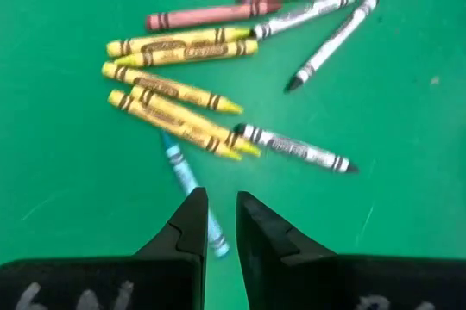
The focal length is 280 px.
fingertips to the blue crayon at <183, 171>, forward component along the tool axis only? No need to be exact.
Something like 0.06 m.
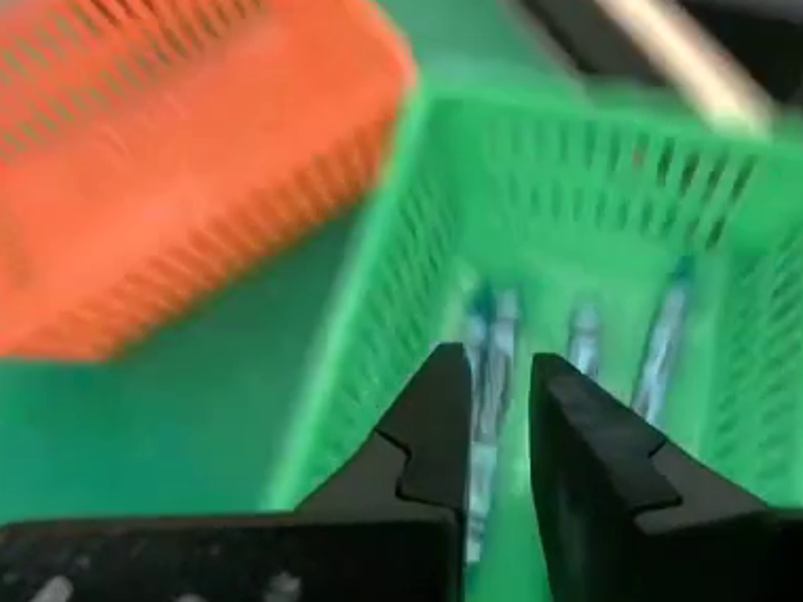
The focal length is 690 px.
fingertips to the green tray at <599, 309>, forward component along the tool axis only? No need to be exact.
Something like 0.11 m.
